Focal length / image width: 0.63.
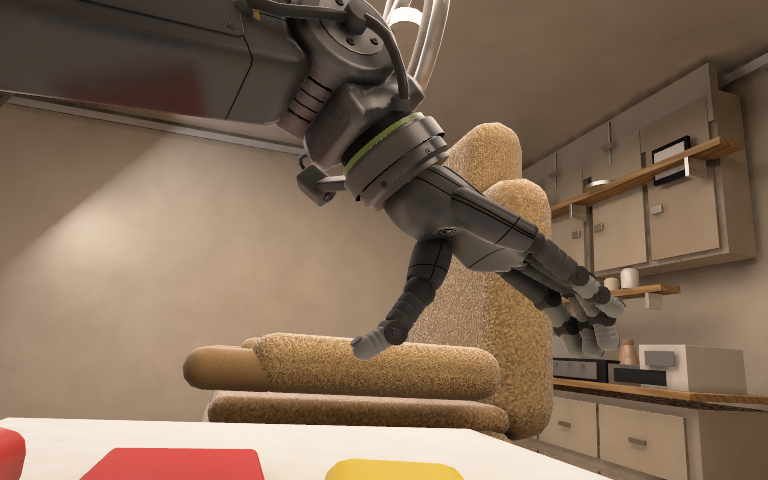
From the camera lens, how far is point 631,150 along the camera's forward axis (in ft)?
10.73

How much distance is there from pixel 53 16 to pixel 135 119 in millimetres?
4367

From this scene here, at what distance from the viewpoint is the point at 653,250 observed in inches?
117.69

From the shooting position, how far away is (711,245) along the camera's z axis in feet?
8.61

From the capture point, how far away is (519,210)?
1467 mm

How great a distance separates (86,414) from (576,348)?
4.11 metres

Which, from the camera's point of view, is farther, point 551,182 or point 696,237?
point 551,182

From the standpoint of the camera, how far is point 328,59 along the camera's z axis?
25.2cm

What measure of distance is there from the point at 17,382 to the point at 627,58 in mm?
4538

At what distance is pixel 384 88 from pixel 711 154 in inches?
117.22

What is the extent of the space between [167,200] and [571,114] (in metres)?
3.20

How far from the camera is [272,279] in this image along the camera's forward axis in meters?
4.11

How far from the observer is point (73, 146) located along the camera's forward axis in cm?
385.0

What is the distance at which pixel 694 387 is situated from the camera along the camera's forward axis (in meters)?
2.19

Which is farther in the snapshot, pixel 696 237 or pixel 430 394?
pixel 696 237

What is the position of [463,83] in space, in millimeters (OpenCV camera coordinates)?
(528, -1039, 3255)

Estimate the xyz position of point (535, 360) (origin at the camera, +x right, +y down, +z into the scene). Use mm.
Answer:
(423, 337, 1370)

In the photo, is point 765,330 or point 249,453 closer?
point 249,453

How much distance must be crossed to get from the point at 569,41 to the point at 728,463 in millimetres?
2207

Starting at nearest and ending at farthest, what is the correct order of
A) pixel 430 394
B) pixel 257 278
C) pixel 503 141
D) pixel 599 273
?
pixel 430 394 < pixel 503 141 < pixel 599 273 < pixel 257 278

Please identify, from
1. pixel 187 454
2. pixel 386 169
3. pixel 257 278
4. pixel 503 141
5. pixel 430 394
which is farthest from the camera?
pixel 257 278

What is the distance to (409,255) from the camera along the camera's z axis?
14.834 ft

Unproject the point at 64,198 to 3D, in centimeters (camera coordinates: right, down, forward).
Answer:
(-244.9, -31.8, 375.9)
